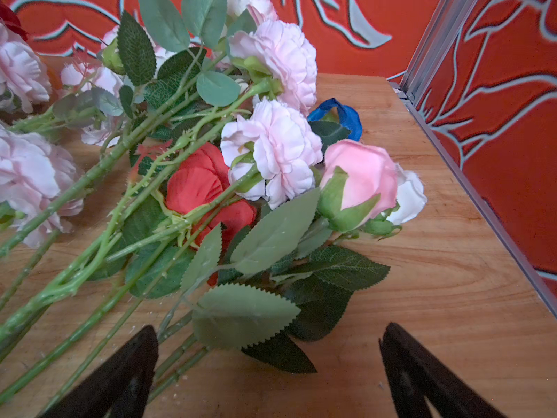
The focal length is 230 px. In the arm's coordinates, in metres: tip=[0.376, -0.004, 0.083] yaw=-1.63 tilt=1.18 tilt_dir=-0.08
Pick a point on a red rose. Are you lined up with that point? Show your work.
Red rose: pixel (198, 182)
Spot straight below the gripper: (263, 358)
Offset right in the image ≈ -0.049 m
Offset up in the image ≈ 0.099 m
Image right, in the arm's axes = (cos(yaw), sin(yaw)) = (cos(-1.63), sin(-1.63)) = (-0.059, -0.998)
Image up, in the arm's axes = (-sin(yaw), cos(yaw)) = (0.998, -0.059)
Move = offset right · image right + offset up · image up = -0.049 · (-0.059, -0.998) + 0.099 · (0.998, -0.059) = (0.102, 0.043) m
New position = tip + move = (0.376, -0.004) + (0.102, 0.043) = (0.478, 0.039) m
Distance to move = √(0.102² + 0.043²) = 0.111 m
Lined up (within 0.02 m)? 0.111 ≥ 0.02, so no
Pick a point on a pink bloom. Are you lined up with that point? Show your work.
Pink bloom: pixel (1, 63)
Spot straight below the gripper: (263, 358)
Offset right in the image ≈ -0.220 m
Offset up in the image ≈ 0.184 m
Image right, in the arm's axes = (cos(yaw), sin(yaw)) = (cos(-1.63), sin(-1.63)) = (-0.059, -0.998)
Image up, in the arm's axes = (-sin(yaw), cos(yaw)) = (0.998, -0.059)
Move = offset right · image right + offset up · image up = -0.220 · (-0.059, -0.998) + 0.184 · (0.998, -0.059) = (0.197, 0.209) m
New position = tip + move = (0.376, -0.004) + (0.197, 0.209) = (0.573, 0.205) m
Distance to move = √(0.197² + 0.209²) = 0.287 m
Lined up (within 0.02 m)? 0.287 ≥ 0.02, so no
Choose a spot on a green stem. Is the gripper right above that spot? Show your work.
Green stem: pixel (38, 253)
Spot straight below the gripper: (263, 358)
Offset right in the image ≈ -0.159 m
Offset up in the image ≈ 0.060 m
Image right, in the arm's axes = (cos(yaw), sin(yaw)) = (cos(-1.63), sin(-1.63)) = (-0.059, -0.998)
Image up, in the arm's axes = (-sin(yaw), cos(yaw)) = (0.998, -0.059)
Move = offset right · image right + offset up · image up = -0.159 · (-0.059, -0.998) + 0.060 · (0.998, -0.059) = (0.069, 0.155) m
New position = tip + move = (0.376, -0.004) + (0.069, 0.155) = (0.445, 0.151) m
Distance to move = √(0.069² + 0.155²) = 0.170 m
Lined up (within 0.02 m)? 0.170 ≥ 0.02, so no
